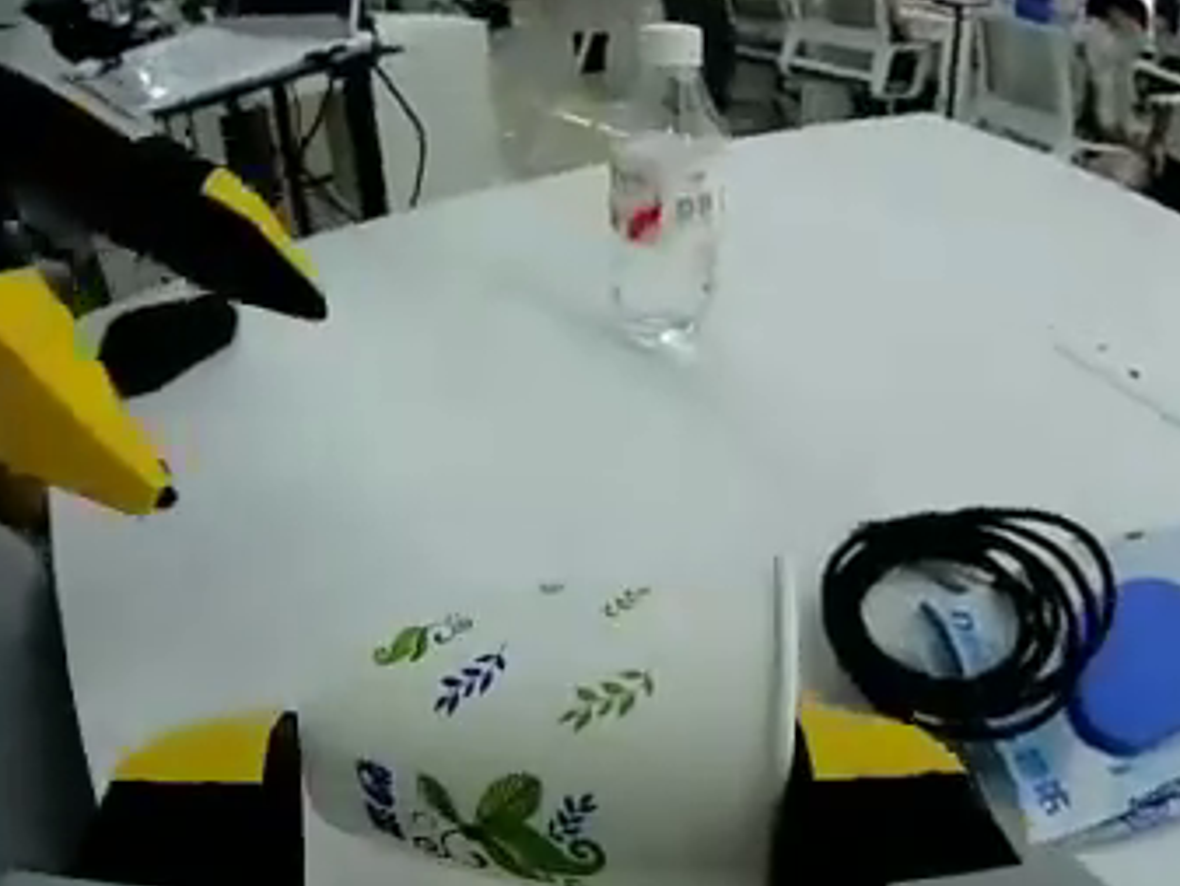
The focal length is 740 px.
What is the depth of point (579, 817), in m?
0.091
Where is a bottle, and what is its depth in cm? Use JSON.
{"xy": [667, 208], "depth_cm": 35.7}
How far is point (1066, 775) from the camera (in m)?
0.172
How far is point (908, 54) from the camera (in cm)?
251.4
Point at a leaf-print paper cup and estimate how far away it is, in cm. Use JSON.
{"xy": [579, 740], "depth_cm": 9.5}
